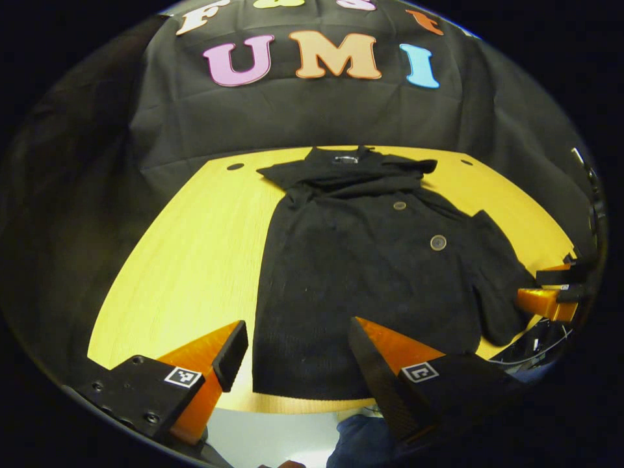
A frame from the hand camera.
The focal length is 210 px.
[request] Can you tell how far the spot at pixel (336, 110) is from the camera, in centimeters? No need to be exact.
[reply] 69 centimetres
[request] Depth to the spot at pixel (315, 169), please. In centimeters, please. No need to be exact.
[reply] 40 centimetres
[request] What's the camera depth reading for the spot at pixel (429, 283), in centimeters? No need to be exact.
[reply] 20 centimetres
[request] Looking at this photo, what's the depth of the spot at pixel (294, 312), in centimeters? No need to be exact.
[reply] 19 centimetres
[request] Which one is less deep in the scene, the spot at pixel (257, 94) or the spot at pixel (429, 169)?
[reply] The spot at pixel (429, 169)
